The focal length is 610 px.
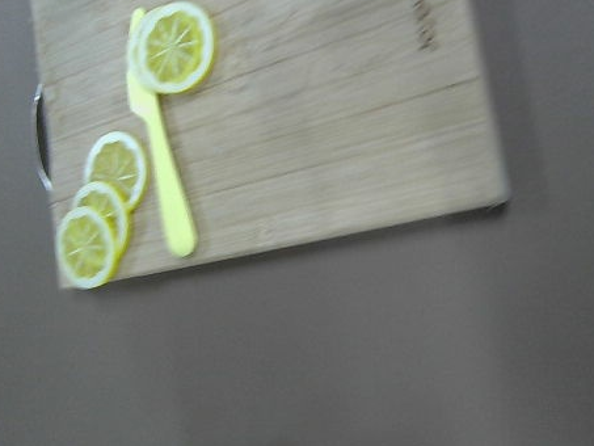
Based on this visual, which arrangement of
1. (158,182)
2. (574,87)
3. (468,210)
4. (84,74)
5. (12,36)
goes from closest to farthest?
(574,87) → (468,210) → (158,182) → (84,74) → (12,36)

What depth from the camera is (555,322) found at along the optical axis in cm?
30.4

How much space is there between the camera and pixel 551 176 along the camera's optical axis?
0.988 ft

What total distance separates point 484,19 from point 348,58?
78 millimetres

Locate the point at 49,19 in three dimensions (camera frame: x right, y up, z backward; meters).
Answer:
(-0.189, 0.157, -0.471)

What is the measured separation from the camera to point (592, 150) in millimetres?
291

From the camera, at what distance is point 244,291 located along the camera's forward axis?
403 mm

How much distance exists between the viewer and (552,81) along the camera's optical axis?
0.299 m

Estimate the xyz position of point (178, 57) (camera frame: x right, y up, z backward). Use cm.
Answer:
(-7.6, 10.7, -39.3)

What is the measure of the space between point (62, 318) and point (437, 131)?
33.5 centimetres

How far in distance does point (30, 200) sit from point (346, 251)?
0.949 ft

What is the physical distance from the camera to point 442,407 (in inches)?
13.20

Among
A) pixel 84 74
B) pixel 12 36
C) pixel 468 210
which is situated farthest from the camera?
pixel 12 36

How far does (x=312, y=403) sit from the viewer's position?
0.378m

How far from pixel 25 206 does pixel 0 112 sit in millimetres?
88

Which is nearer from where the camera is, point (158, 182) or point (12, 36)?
point (158, 182)

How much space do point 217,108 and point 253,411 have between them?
19.6 cm

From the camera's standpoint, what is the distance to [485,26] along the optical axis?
0.315 meters

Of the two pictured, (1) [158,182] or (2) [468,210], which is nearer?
(2) [468,210]

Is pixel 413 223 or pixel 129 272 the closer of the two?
pixel 413 223

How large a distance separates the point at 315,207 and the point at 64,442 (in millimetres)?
293

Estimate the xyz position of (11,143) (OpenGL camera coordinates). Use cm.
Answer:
(-23.9, 6.7, -52.3)

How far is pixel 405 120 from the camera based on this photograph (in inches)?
12.76
